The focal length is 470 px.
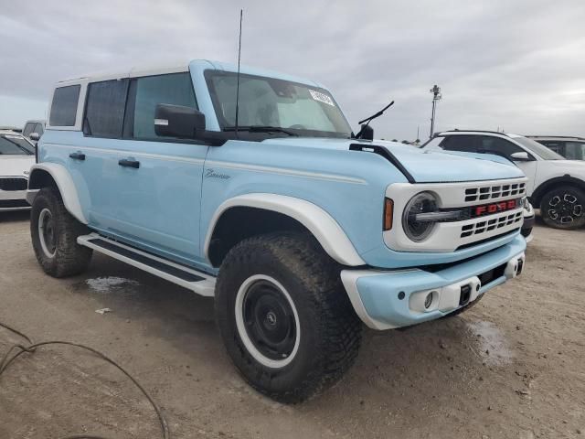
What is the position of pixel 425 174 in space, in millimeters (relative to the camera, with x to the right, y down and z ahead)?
(664, -226, 2367)

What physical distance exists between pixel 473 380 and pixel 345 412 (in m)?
0.96

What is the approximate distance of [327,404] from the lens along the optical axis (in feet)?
8.90

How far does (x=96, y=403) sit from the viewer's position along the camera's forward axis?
2625mm

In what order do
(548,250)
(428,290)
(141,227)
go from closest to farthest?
(428,290) < (141,227) < (548,250)

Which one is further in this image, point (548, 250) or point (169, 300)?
point (548, 250)

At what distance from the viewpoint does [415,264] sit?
2.39 m

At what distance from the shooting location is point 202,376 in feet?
9.77

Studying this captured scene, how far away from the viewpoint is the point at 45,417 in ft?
8.19

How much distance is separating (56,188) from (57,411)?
9.30 feet

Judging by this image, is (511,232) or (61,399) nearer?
(61,399)

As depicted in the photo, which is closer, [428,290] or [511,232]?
[428,290]

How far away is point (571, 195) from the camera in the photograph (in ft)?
28.2

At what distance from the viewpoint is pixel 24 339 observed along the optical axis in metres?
3.40

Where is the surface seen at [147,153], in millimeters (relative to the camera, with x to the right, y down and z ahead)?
(-1084, -496, 3547)

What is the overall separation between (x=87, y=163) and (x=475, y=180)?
10.8 ft

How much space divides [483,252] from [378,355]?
1033mm

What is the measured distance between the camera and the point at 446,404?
2756 mm

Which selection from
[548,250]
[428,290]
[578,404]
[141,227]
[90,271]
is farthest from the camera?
[548,250]

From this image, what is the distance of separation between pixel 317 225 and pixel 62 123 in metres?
3.65

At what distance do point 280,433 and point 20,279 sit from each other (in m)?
3.59

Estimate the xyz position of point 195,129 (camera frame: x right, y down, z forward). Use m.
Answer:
(-0.59, -0.55, 2.88)

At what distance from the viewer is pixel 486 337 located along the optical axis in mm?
3729
